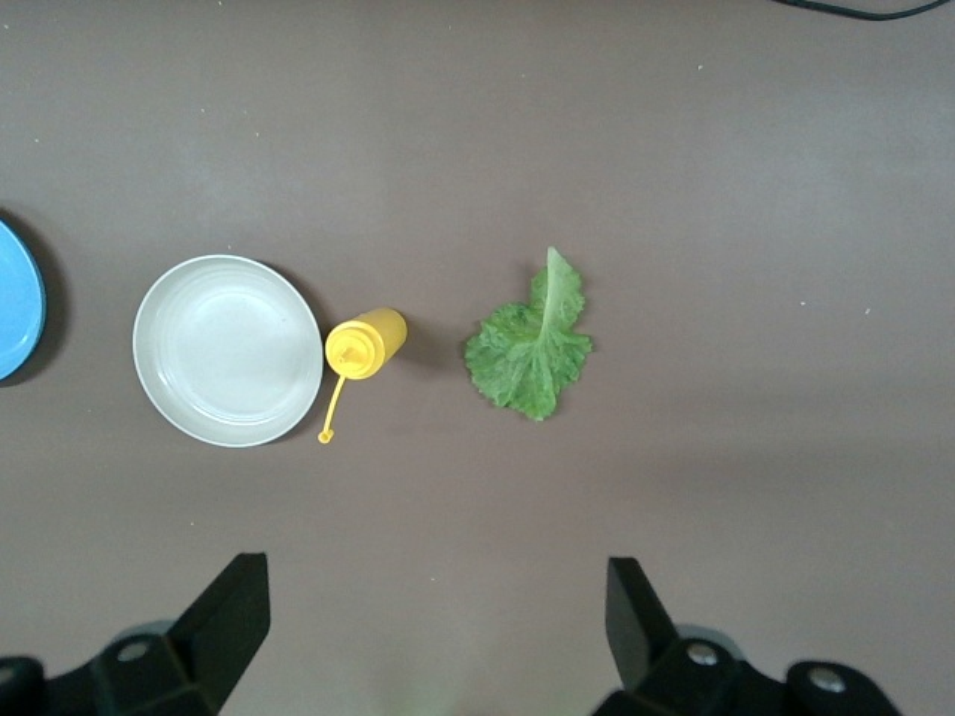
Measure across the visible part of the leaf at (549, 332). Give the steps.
True span ≈ 14.1 cm
Edges: (488, 399), (582, 296)
Span in pixels = √((582 - 488)² + (399 - 296)²) = 139 px
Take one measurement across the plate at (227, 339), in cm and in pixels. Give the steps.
True span ≈ 19.7 cm
Edges: (228, 255), (228, 445)
Span in pixels = 445 - 255 = 190 px
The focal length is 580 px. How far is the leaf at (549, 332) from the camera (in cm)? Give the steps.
Depth = focal length · true span / span in pixels = 580 · 14.1 / 139 = 58.8 cm
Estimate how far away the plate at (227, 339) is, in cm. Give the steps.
Depth = focal length · true span / span in pixels = 580 · 19.7 / 190 = 60.1 cm
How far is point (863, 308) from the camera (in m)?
0.573
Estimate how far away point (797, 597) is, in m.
0.631
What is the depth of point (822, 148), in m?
0.548
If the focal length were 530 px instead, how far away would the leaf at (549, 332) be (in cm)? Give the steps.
Depth = focal length · true span / span in pixels = 530 · 14.1 / 139 = 53.8 cm
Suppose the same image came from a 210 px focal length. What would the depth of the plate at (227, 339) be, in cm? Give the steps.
Depth = focal length · true span / span in pixels = 210 · 19.7 / 190 = 21.8 cm
